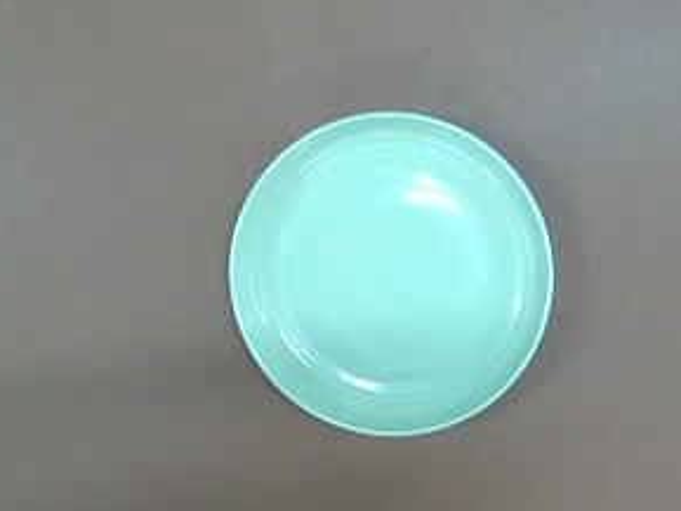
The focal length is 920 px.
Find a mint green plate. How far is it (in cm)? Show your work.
Pixel: (392, 250)
Edge pixels: (232, 274), (552, 274)
Span in the image = 552 − 232 = 320 px
Actual span ≈ 19.6 cm
Depth = focal length × actual span ÷ span in the image = 920 × 19.6 ÷ 320 = 56.4 cm
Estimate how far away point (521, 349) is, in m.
0.567
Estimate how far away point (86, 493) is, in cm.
61.1
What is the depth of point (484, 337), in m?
0.583
